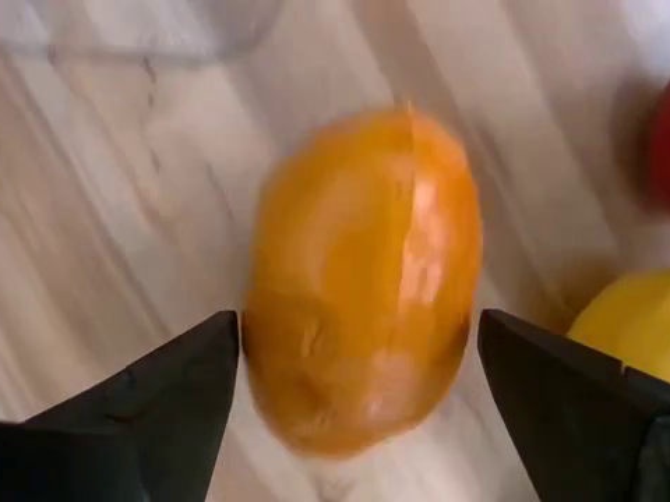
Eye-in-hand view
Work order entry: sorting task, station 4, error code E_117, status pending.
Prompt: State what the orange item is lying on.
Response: The orange item is lying on a surface with a wood-grain pattern.

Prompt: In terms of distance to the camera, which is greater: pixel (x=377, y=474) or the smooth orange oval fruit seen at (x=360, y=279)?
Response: pixel (x=377, y=474)

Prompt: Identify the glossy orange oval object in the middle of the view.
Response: It looks like a piece of fruit, possibly a mango or a toy version of one.

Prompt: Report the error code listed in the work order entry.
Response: The error code listed is E_117.

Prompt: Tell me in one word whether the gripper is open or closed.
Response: Open

